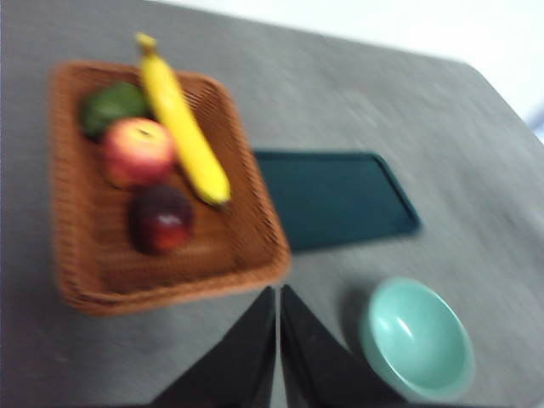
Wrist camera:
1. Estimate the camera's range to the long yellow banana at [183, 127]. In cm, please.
Its depth is about 42.9 cm.
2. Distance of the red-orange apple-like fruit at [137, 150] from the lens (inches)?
That's 14.5 in.
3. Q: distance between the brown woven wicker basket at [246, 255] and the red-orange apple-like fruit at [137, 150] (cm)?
Around 14.9 cm.
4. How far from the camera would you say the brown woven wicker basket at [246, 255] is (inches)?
Estimated at 15.8 in.
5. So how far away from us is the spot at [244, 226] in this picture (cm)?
Roughly 41.0 cm from the viewpoint.
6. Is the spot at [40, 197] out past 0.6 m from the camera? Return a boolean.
false
